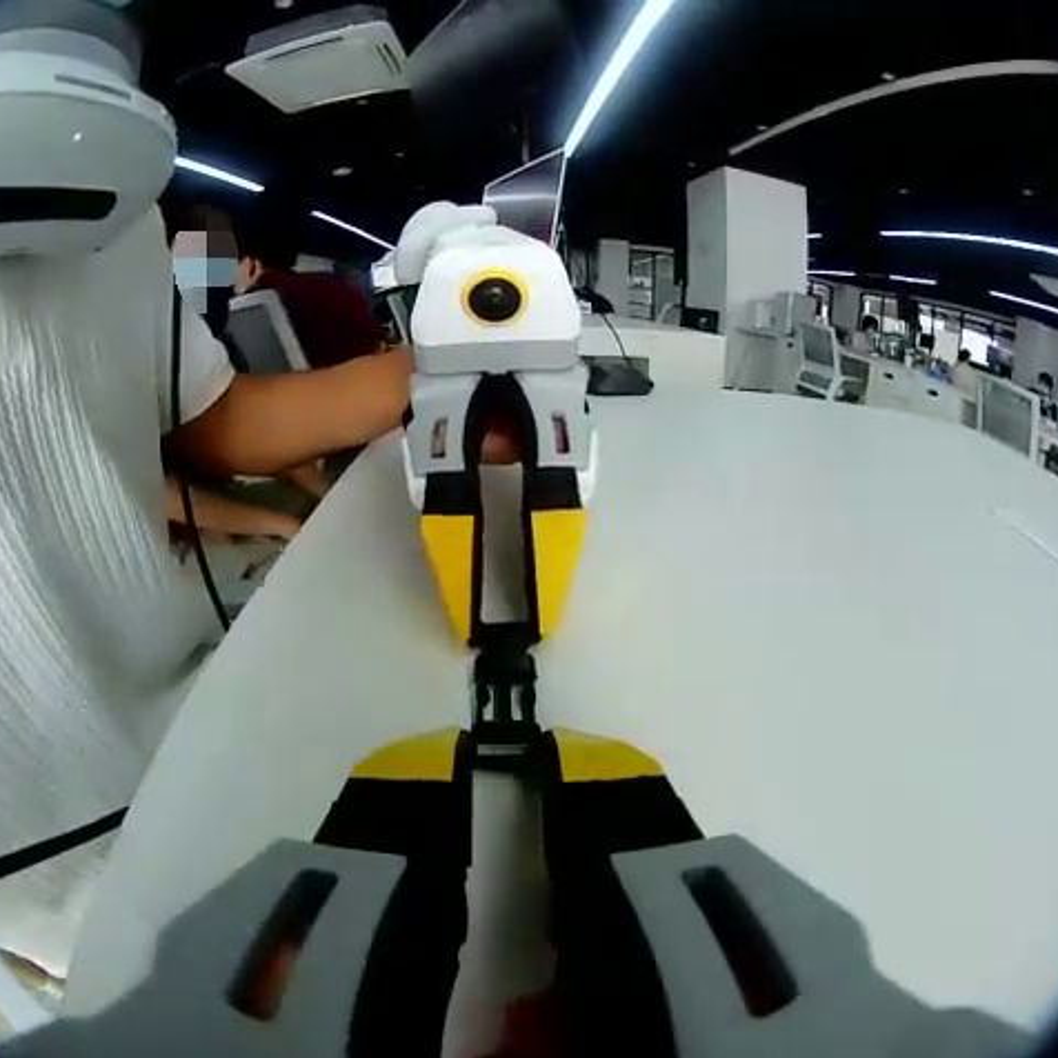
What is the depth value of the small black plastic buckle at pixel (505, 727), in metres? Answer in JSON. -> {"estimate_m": 0.133}
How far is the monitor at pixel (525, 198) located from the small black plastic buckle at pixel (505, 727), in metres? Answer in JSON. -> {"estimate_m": 0.946}
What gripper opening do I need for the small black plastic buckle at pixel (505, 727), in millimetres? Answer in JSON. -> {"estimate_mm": 20}
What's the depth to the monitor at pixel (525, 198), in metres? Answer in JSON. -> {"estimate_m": 0.753}
